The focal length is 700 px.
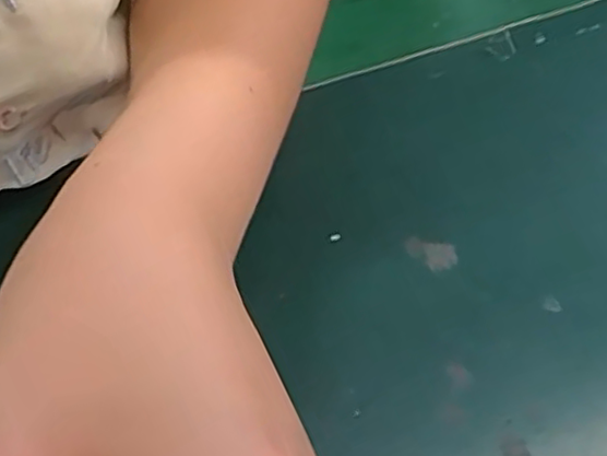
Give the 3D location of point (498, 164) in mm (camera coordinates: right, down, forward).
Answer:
(91, -31, 340)

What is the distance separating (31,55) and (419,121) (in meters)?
0.20

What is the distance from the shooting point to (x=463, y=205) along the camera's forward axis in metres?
0.32

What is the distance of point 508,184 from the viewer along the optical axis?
1.097ft

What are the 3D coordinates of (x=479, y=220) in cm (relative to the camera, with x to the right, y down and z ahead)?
(7.7, -0.4, 31.8)

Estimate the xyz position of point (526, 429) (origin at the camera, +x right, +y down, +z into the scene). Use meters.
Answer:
(0.080, 0.072, 0.268)

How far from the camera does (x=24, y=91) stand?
0.21 meters

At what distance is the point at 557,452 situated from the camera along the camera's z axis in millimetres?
267

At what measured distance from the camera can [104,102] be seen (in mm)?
285

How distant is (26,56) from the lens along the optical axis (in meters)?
0.20

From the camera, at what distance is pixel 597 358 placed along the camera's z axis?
0.29 metres

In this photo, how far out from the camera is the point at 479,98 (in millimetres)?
360

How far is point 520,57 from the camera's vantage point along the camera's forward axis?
37.7 centimetres
